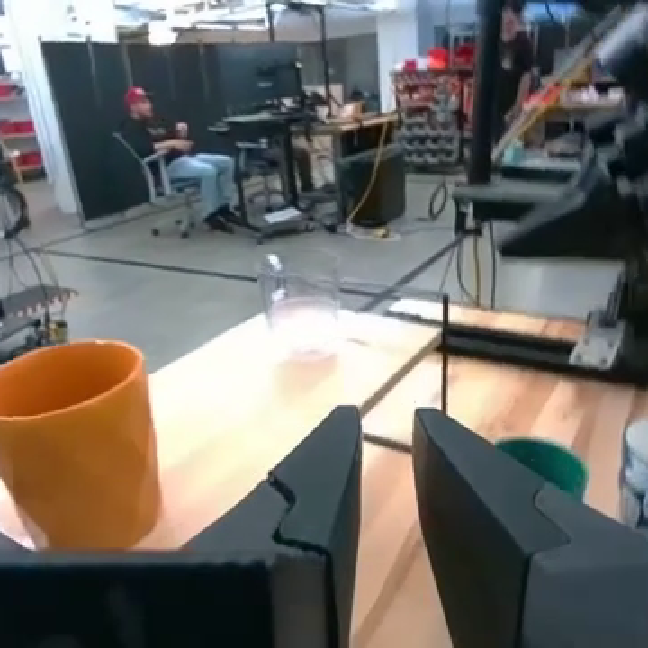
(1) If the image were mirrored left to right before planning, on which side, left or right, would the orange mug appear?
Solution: right
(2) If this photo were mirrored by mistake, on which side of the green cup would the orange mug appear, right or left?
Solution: right
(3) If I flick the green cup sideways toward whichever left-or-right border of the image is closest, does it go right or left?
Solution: right
